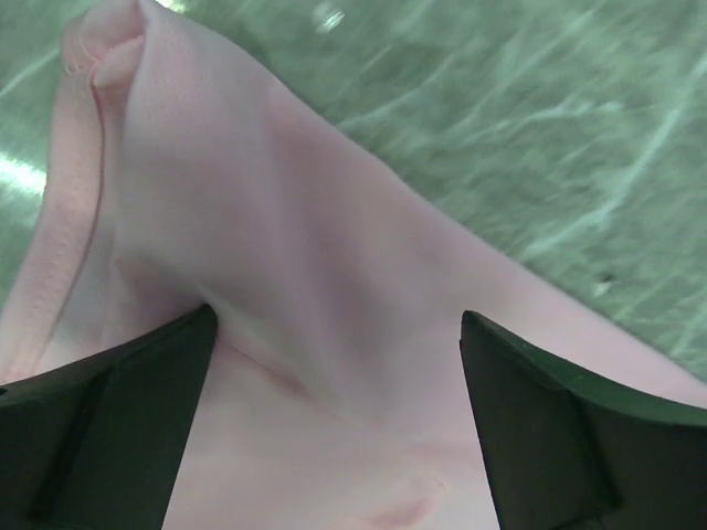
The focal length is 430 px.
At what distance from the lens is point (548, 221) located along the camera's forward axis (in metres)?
0.183

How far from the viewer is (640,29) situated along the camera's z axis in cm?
15.9

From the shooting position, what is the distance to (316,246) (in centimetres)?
15.3

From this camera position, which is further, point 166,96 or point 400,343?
point 400,343

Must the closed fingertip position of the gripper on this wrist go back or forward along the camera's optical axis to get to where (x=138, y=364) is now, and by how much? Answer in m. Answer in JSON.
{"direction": "back", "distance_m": 0.051}

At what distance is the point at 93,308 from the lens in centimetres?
13.8

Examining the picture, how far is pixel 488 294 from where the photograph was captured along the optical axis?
18.9cm

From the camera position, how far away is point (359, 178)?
5.83 inches

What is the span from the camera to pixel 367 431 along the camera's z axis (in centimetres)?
20.0

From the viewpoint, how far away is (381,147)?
147 mm

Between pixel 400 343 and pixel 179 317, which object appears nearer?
pixel 179 317

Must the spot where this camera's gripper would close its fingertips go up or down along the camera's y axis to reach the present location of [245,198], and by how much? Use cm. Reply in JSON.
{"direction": "up", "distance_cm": 3.9}

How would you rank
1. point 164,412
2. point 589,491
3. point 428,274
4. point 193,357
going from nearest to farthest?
point 589,491 → point 164,412 → point 193,357 → point 428,274

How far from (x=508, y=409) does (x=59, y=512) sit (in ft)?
0.305

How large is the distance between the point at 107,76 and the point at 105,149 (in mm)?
19

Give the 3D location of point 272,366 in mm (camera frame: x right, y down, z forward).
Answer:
(-31, 38, 168)

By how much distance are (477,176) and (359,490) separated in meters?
0.161

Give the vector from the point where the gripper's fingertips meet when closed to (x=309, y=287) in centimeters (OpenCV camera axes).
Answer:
(-0.9, -1.0, 0.8)

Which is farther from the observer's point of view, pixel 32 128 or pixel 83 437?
pixel 32 128

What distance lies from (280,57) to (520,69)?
3.33 inches

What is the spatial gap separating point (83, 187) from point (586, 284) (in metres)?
0.209

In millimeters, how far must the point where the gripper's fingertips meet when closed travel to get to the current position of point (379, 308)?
30

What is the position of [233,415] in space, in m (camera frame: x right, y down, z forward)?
(-0.047, 0.059, 0.173)

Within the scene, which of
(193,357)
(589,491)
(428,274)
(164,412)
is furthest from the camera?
(428,274)

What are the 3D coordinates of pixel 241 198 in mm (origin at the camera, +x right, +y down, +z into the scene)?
(-34, -22, 134)

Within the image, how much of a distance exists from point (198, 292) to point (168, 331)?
2.7 centimetres

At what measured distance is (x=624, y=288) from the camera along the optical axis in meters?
0.217
